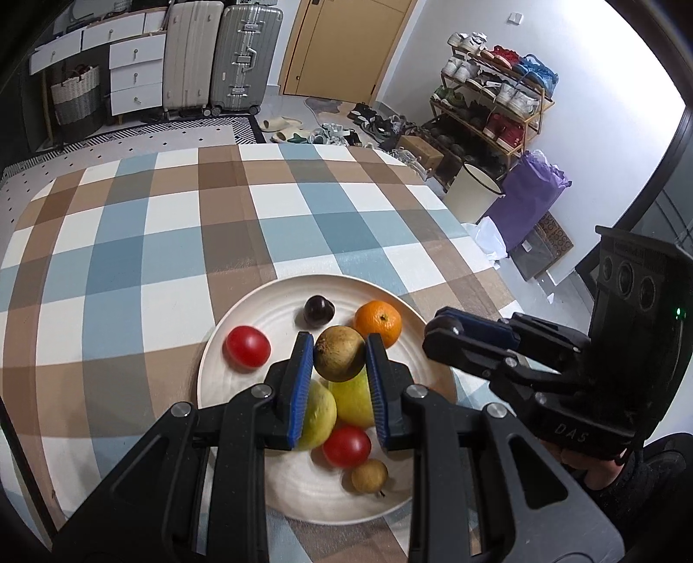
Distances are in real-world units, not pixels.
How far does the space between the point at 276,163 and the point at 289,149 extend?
5.3cm

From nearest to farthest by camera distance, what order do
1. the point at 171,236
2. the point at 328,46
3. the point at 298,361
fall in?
the point at 298,361, the point at 171,236, the point at 328,46

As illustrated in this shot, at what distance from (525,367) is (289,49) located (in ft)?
7.264

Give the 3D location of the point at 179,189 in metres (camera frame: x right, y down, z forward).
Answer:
(-0.194, -0.099, 0.271)

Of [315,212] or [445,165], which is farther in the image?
[445,165]

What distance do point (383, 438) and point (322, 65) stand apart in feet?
7.626

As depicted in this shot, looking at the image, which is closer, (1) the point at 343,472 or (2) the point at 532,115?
(1) the point at 343,472

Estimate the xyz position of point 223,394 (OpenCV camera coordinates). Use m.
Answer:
(-0.080, 0.086, 0.157)

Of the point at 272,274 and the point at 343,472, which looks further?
the point at 272,274

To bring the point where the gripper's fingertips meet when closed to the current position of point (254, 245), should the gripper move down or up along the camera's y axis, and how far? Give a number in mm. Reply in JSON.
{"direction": "up", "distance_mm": 60}

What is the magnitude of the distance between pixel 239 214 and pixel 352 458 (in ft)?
0.839

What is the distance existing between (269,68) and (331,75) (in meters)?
0.806

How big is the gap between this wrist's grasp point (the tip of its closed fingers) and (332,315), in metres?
0.080

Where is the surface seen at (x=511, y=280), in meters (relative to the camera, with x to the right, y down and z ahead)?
(0.867, 0.050, 1.139)

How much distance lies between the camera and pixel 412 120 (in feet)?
6.088

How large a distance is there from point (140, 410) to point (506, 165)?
1625mm

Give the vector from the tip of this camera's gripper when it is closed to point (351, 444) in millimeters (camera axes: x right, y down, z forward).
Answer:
(8, 74, 11)

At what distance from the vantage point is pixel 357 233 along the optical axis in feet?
1.029

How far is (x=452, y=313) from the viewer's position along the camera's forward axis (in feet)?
0.494

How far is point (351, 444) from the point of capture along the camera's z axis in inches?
5.57

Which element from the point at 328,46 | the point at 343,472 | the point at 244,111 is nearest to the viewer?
the point at 343,472

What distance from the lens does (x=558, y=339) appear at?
5.22 inches

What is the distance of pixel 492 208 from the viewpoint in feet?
3.854

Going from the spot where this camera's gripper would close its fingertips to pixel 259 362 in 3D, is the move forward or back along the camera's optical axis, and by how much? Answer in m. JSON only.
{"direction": "forward", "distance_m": 0.038}

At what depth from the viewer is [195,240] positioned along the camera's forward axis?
0.777 feet

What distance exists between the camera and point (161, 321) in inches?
7.04

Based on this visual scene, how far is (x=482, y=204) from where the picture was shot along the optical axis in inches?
43.09
